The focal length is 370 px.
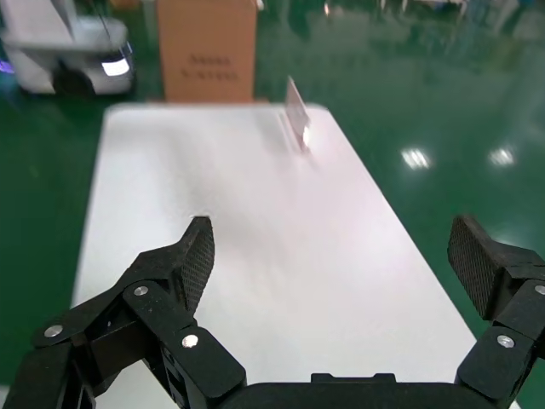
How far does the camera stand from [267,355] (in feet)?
1.611

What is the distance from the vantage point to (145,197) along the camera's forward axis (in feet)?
2.316

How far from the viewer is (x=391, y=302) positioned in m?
0.555

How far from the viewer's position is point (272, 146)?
0.841 m

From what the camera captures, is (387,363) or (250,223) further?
(250,223)

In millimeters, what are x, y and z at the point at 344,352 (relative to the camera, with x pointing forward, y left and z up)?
(496, -99, -202)

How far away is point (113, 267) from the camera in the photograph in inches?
23.24

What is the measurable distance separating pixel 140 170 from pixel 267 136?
28.4 centimetres

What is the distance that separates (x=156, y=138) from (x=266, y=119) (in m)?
0.258

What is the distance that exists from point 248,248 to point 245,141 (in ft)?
1.030

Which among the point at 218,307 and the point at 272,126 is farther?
the point at 272,126

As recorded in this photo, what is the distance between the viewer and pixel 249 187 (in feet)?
2.414

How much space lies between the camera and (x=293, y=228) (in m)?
0.657

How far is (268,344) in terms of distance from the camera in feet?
1.646

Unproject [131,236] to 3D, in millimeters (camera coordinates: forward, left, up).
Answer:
(636, 230, -53)

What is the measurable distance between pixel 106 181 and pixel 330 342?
20.22 inches

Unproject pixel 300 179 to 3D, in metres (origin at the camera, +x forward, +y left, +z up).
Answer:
(0.761, -0.058, 0.051)

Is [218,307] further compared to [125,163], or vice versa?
[125,163]

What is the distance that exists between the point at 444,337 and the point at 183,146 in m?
0.628

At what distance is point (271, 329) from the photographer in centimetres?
51.9

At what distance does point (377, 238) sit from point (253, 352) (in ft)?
0.973
